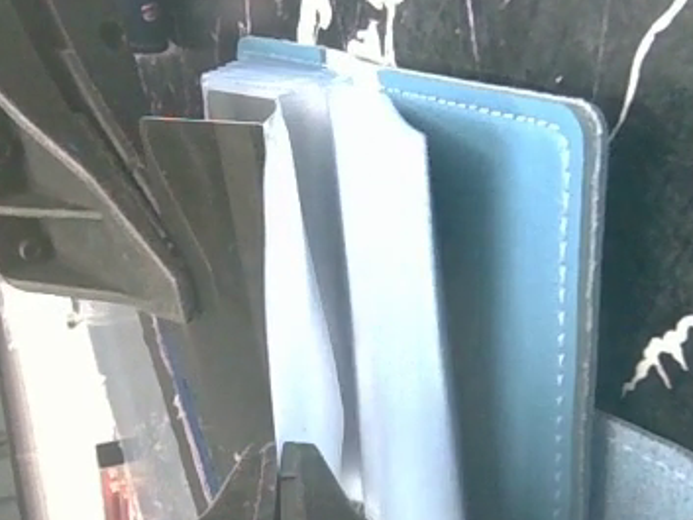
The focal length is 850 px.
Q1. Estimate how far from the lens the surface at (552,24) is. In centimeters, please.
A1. around 11.9 cm

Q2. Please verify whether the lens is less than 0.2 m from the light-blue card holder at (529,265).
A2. yes

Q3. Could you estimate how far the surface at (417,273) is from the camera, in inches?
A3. around 4.9 in

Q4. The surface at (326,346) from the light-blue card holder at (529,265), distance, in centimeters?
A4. around 5.1 cm

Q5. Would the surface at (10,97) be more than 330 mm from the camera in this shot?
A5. no

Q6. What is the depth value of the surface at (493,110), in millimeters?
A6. around 113 mm

